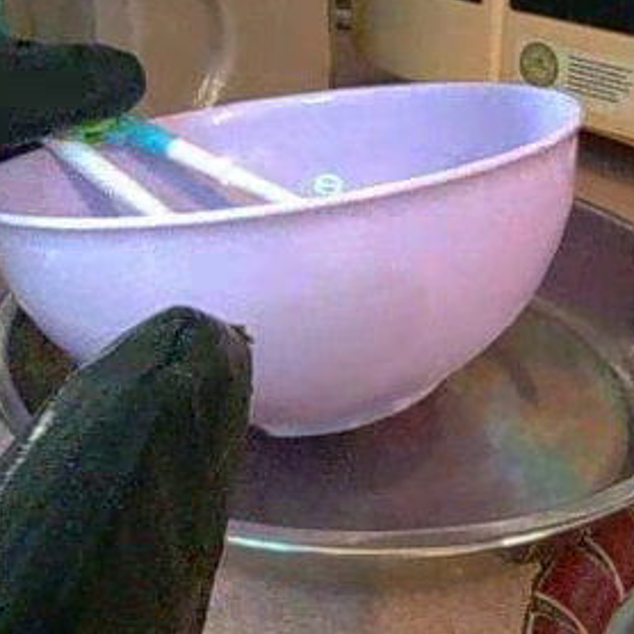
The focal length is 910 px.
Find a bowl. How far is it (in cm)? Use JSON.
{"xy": [297, 254], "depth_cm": 16.3}
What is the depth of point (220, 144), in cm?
27.4
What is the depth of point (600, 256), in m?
0.279
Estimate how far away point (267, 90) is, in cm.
38.1
